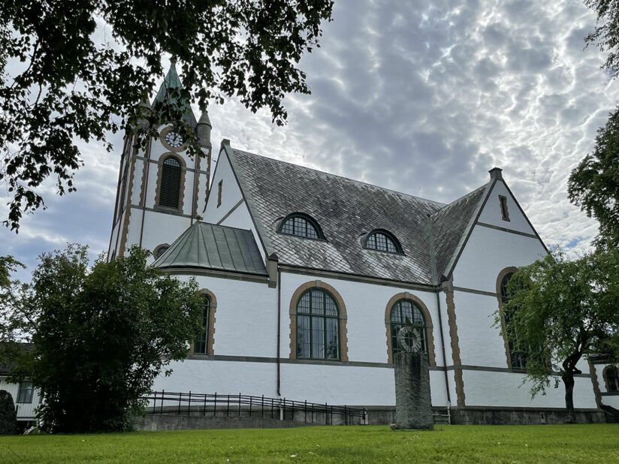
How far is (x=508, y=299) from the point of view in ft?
91.0

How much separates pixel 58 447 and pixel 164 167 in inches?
1154

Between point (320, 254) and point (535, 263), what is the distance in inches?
401

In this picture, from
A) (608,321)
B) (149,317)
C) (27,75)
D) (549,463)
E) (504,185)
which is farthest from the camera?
(504,185)

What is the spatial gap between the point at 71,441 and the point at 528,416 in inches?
867

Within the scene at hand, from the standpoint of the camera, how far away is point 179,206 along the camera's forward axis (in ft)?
117

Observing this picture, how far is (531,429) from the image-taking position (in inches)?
669

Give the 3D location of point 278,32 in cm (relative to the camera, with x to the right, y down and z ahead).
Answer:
(-58, -371, 962)

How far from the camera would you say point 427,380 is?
15.6 m

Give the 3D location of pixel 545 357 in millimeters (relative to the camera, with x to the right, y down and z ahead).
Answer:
(10739, 5686, 23133)

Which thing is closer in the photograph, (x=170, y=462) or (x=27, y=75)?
(x=170, y=462)

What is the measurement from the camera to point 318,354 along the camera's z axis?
22.6 meters

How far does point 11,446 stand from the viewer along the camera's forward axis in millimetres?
9387

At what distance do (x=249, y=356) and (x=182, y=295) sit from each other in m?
6.03

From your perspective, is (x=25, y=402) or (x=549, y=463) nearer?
(x=549, y=463)

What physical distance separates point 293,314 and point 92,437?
1165 centimetres

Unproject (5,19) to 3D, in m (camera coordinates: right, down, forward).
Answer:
(-5.30, -3.72, 9.18)

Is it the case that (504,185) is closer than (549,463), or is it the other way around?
(549,463)

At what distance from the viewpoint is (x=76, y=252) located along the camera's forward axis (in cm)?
3702

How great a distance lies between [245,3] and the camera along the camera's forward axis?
959 cm

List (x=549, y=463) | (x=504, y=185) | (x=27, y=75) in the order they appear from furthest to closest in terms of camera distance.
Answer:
(x=504, y=185) > (x=27, y=75) > (x=549, y=463)

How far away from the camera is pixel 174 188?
36.3m

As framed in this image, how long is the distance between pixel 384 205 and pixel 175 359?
780 inches
